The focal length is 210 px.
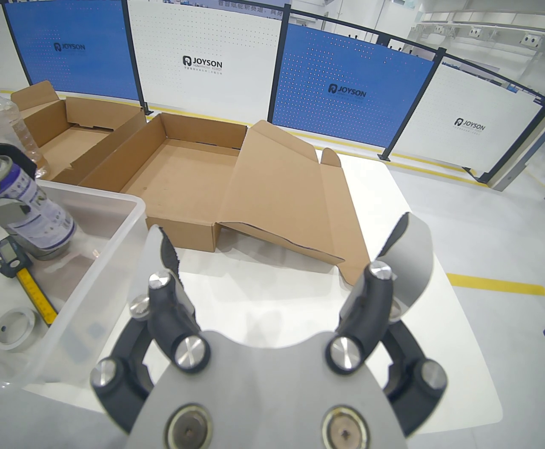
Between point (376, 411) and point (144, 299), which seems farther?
point (144, 299)

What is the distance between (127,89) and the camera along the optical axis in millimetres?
2185

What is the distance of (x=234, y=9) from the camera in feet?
5.916

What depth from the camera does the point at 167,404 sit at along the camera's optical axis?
0.048 meters

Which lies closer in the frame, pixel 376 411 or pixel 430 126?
pixel 376 411

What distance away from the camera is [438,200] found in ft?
6.572

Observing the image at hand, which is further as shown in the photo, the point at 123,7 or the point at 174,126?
the point at 123,7

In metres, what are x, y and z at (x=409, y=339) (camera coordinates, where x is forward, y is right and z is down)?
(0.074, 0.053, 0.047)

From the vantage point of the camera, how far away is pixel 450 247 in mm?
1558

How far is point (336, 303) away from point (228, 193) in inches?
9.10

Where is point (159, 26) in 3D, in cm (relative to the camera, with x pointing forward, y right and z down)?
(177.3, -105.5, -179.9)

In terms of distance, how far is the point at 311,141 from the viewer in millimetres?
2452

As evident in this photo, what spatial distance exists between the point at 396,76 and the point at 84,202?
2587mm

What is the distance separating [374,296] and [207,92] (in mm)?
2630

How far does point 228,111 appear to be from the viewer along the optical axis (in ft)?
7.599

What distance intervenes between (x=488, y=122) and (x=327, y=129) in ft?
5.760

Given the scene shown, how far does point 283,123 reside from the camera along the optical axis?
93.82 inches
